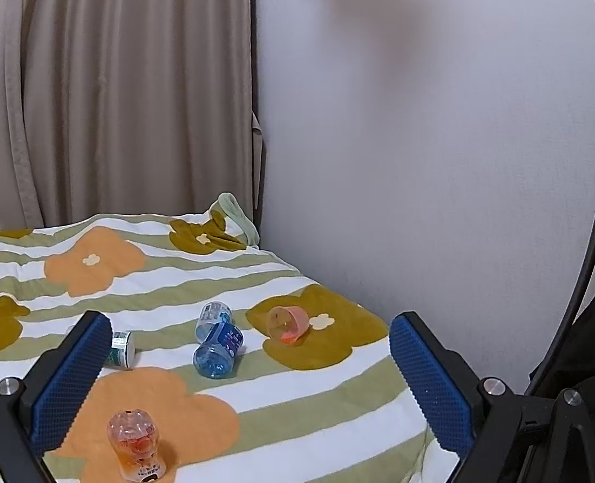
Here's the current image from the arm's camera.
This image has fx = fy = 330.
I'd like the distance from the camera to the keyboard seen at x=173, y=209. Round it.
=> Not in frame.
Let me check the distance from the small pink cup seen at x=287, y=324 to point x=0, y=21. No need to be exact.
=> 1262 millimeters.
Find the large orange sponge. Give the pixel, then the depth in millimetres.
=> Not found.
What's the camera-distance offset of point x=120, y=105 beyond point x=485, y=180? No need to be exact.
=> 396 millimeters.
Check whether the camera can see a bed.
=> Yes.
